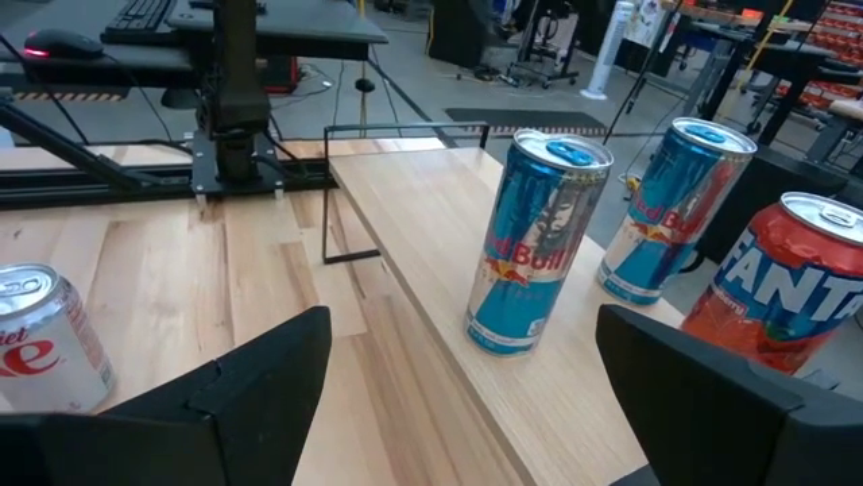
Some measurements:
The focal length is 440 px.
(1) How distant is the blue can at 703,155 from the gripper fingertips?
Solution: 24.2 cm
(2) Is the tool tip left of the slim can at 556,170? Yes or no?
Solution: yes
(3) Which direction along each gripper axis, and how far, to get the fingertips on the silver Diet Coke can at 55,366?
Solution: left 28.1 cm, then down 13.7 cm, then forward 16.8 cm
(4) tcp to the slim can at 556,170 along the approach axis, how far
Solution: 11.5 cm
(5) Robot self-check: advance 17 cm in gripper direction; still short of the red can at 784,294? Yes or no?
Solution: no
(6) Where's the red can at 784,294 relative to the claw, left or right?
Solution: right
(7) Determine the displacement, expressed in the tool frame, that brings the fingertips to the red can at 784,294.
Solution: right 18.3 cm, then down 5.2 cm, then forward 11.6 cm
